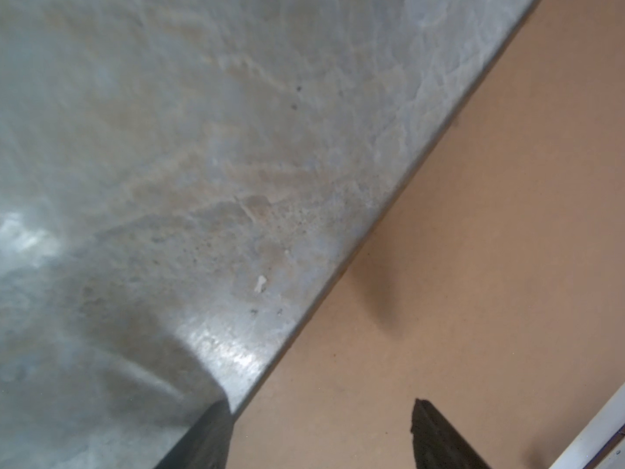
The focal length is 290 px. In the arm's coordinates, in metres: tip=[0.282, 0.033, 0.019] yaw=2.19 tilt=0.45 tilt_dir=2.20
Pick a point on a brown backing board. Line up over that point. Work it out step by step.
Brown backing board: pixel (529, 219)
Where the gripper would land: (307, 388)
Offset right in the picture ~ 0.100 m
Offset up in the picture ~ 0.043 m
Picture right, in the arm's axes = (cos(yaw), sin(yaw)) = (cos(2.19), sin(2.19)) = (-0.580, 0.814)
Picture up, in the arm's axes = (-sin(yaw), cos(yaw)) = (-0.814, -0.580)
Move = offset right * picture right + offset up * picture up = 0.100 * (-0.580, 0.814) + 0.043 * (-0.814, -0.580) = (-0.093, 0.056) m
Goal = tip + move = (0.282, 0.033) + (-0.093, 0.056) = (0.189, 0.089) m
Distance to move = sqrt((-0.093)**2 + 0.056**2) = 0.109 m
Already lined up (within 0.02 m)? 0.109 >= 0.02, so no
